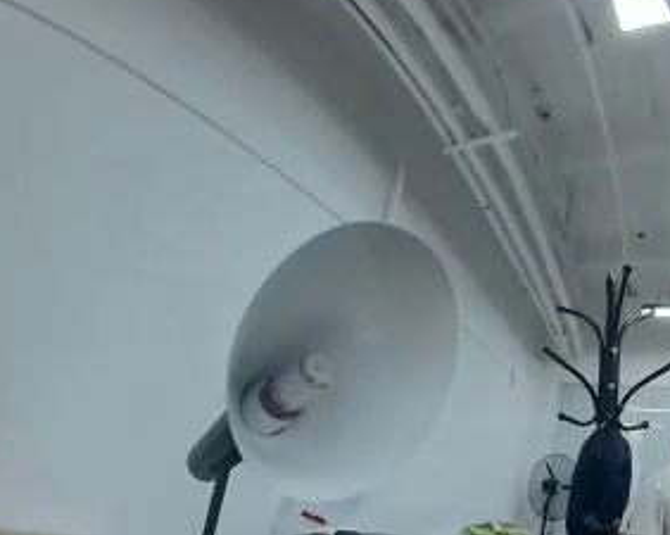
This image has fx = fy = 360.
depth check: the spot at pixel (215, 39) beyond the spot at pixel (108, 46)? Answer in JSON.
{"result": true}
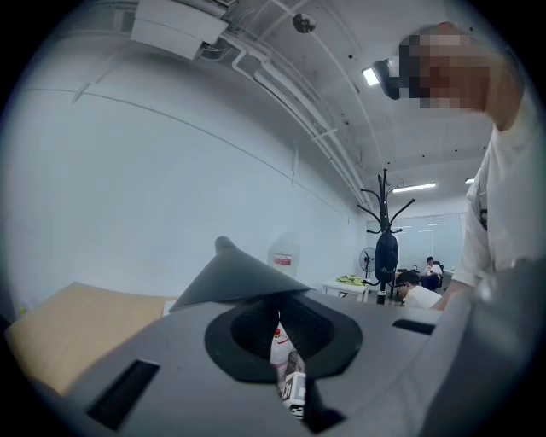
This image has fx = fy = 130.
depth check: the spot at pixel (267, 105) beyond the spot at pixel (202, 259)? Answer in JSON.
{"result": true}
